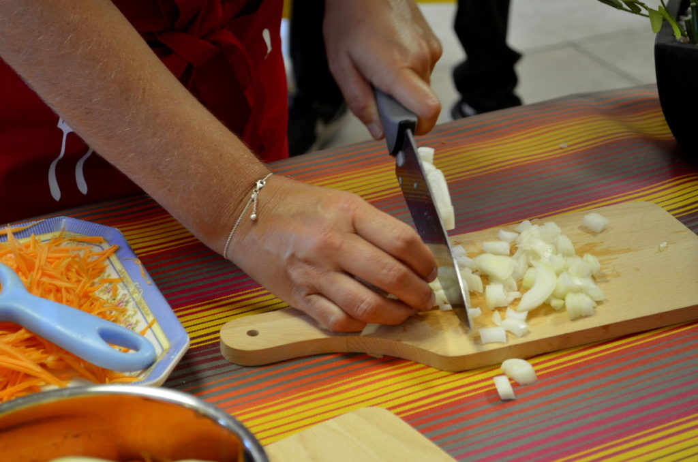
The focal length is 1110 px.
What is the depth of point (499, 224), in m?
0.961
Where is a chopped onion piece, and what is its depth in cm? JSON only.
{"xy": [442, 198], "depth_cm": 90.8}
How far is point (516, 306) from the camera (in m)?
0.853
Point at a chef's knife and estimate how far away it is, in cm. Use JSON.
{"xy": [422, 199], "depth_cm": 87.2}
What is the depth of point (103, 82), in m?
0.813
